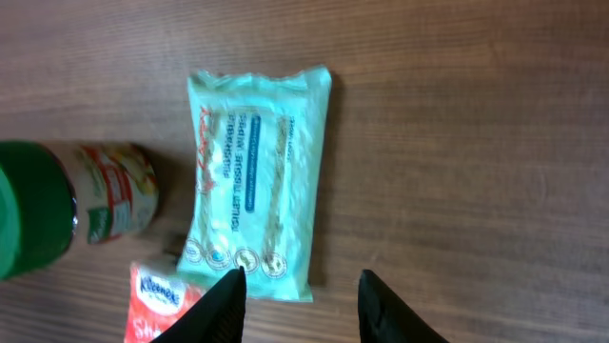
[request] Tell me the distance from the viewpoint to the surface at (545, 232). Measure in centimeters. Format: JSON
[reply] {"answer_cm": 14.5}
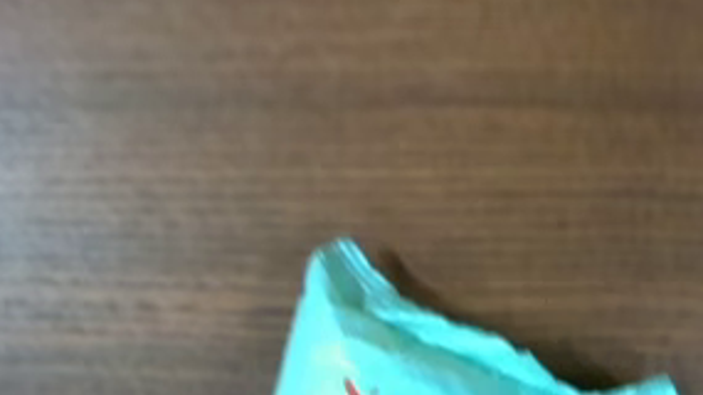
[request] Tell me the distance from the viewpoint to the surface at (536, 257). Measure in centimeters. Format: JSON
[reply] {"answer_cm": 17.2}
